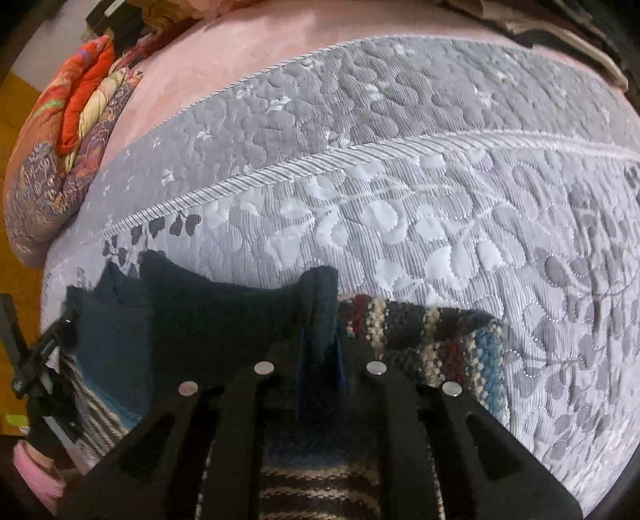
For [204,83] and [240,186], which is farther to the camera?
[204,83]

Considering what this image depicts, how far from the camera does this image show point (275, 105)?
18.4cm

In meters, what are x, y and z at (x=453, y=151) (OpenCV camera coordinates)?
(0.085, -0.072, 0.130)

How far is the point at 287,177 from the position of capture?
16.3cm

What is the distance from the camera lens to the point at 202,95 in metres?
0.234

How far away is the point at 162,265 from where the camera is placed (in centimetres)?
14.6

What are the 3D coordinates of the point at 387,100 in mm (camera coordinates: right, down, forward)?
(50, -121, 151)

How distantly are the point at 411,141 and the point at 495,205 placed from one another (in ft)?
0.220

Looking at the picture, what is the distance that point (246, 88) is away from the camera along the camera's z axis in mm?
206

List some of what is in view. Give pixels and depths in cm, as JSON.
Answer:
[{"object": "striped sleeve", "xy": [432, 344], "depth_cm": 8.5}]

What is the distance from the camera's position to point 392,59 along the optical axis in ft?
0.512

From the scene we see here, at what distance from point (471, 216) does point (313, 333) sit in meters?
0.108

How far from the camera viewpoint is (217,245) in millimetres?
168

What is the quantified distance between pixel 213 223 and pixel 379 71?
0.611 ft

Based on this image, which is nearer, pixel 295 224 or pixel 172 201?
pixel 295 224

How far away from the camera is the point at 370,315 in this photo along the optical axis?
111mm

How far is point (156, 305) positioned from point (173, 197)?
106mm

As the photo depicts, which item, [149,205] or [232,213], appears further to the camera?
[149,205]
